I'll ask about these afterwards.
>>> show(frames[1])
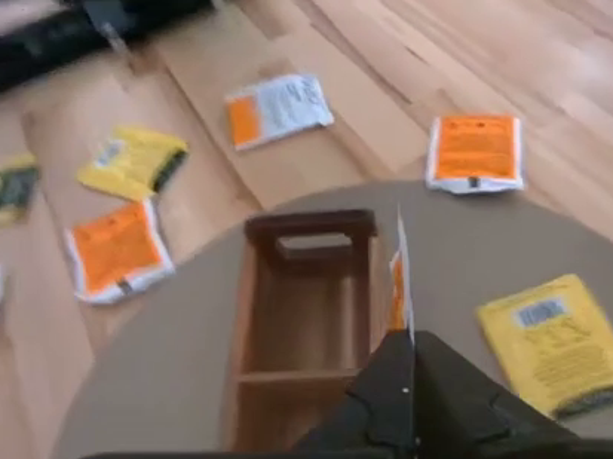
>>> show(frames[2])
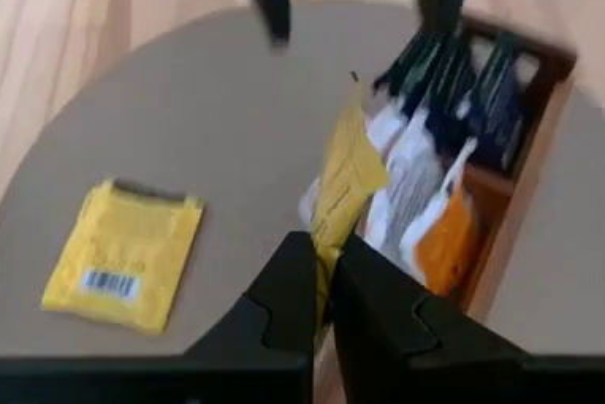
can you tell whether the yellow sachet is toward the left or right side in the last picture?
left
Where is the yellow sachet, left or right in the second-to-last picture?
right
